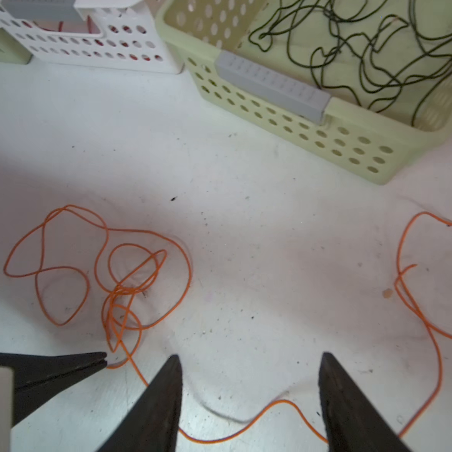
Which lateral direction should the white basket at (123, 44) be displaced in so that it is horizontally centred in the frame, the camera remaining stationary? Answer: Right
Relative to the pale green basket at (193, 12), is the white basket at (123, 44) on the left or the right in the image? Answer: Left
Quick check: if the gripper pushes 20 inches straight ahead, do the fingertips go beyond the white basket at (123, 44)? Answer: Yes
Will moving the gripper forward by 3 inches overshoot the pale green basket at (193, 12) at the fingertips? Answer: No
